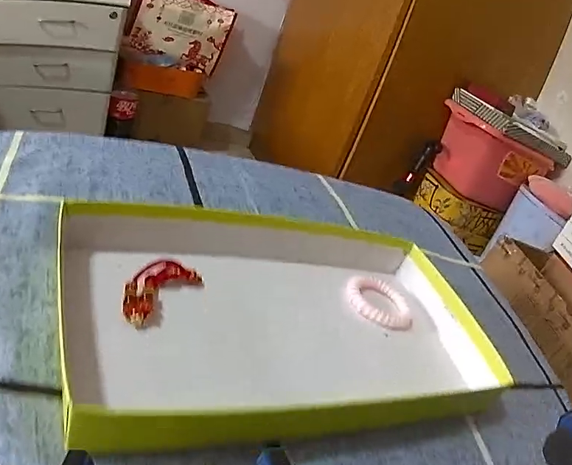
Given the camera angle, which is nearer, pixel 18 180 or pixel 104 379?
pixel 104 379

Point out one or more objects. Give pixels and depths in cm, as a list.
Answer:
- tray (284, 416): 18.0 cm

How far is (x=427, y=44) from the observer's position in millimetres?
1080

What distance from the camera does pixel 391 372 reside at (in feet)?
0.904

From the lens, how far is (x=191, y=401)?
0.197 m

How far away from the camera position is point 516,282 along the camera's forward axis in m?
0.783

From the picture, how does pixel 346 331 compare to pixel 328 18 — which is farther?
pixel 328 18

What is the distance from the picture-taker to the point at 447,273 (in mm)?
440

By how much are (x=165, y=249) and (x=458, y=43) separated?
1120 mm

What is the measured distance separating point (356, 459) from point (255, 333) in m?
0.091

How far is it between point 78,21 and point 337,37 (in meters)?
0.741

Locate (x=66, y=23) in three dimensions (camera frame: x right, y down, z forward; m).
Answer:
(-0.555, -0.626, 1.081)

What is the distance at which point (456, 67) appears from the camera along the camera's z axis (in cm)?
112.9

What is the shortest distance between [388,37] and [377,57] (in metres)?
0.067

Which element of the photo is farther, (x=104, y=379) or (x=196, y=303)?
(x=196, y=303)

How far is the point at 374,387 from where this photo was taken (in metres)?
0.258

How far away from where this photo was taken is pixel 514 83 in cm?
119.3

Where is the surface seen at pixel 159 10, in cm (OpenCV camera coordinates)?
(-38.4, -81.0, 143.9)
